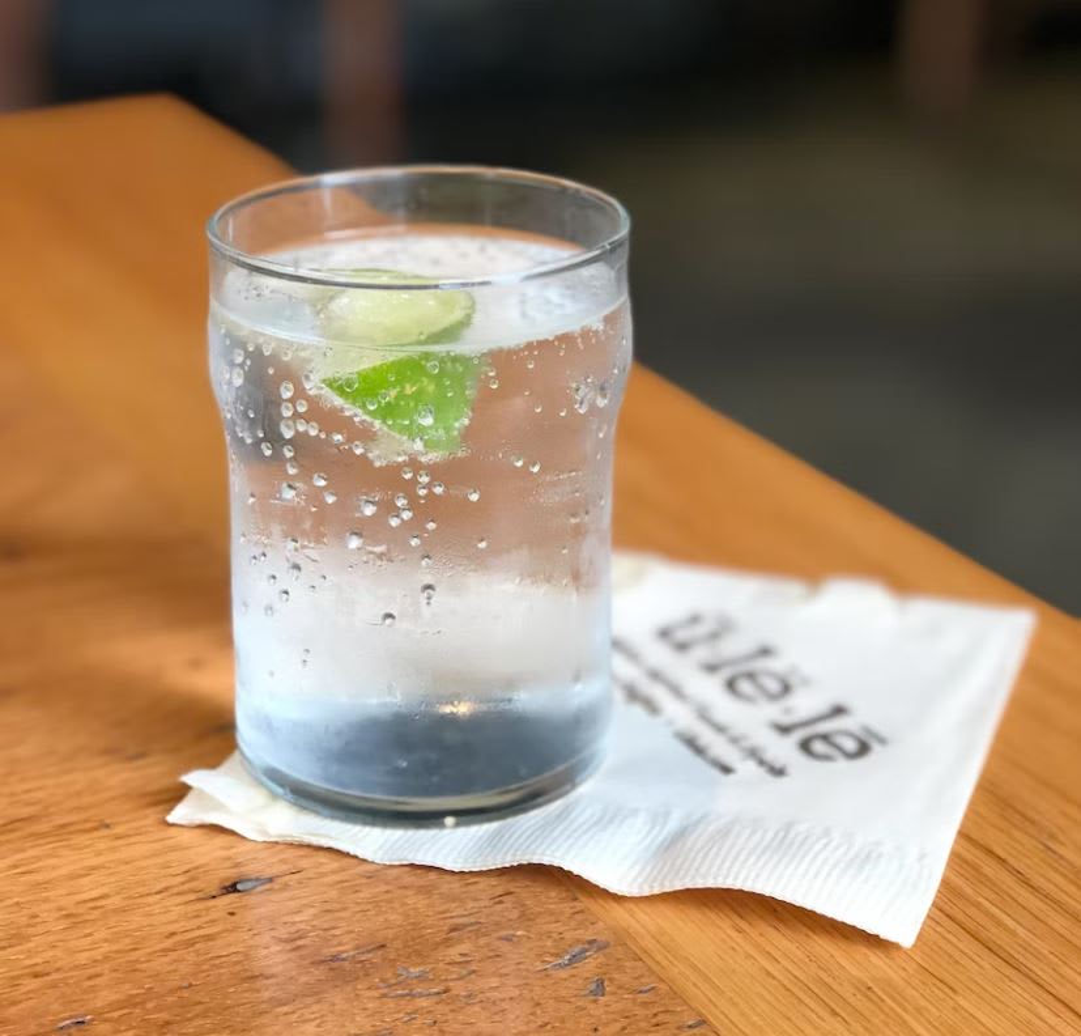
| the clear glass tumbler located at (x=418, y=480) distance from the glass base located at (x=425, y=805) | 0.058m |
| the lime slice located at (x=407, y=376) distance from the folded napkin located at (x=737, y=751) | 0.104m |
| pixel (x=200, y=744) distance from pixel (x=518, y=590) | 0.072m |
| pixel (x=939, y=699) distance from pixel (x=484, y=519) | 0.111m |
